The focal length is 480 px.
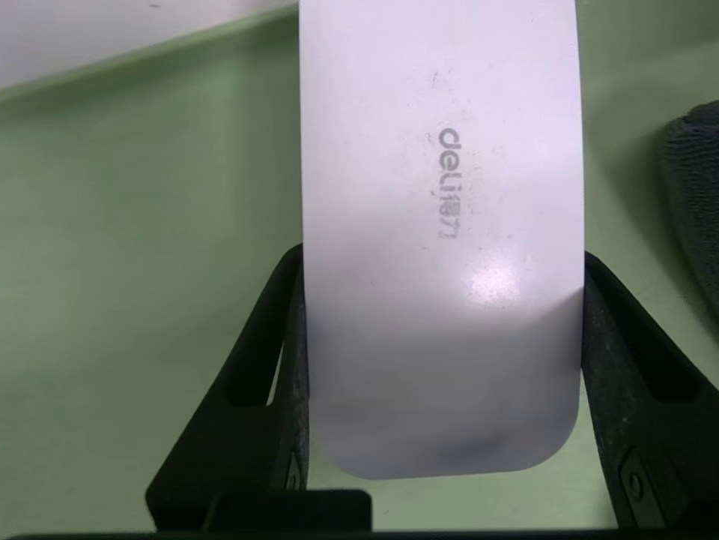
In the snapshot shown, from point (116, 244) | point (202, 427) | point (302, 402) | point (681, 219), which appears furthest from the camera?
point (116, 244)

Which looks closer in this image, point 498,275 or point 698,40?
point 498,275

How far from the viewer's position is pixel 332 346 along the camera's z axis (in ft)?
0.374

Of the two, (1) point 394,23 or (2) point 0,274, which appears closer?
(1) point 394,23

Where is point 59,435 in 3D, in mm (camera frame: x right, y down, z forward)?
(-92, 51, 155)

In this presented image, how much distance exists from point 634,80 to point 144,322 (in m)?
0.173

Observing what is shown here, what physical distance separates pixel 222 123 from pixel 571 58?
0.332ft

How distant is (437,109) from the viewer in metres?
0.110

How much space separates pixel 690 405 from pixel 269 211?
120mm

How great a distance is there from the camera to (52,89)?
15.0cm

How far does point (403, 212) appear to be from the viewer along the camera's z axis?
0.111 metres

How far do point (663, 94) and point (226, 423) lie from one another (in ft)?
0.529

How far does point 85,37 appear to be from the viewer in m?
0.154

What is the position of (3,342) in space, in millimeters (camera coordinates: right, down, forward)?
(-108, 22, 155)

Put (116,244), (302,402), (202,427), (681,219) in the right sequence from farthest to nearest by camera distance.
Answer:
(116,244) > (681,219) > (302,402) > (202,427)

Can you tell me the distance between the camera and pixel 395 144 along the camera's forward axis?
4.35 inches

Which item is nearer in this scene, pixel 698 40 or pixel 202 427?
pixel 202 427

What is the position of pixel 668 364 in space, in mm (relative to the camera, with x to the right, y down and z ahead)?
(60, 18, 88)

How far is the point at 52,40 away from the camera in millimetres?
155

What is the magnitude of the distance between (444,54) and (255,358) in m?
0.079

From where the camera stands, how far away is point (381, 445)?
11.9 centimetres

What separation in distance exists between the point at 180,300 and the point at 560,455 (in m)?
0.131

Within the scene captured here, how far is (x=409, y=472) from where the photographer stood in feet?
0.397
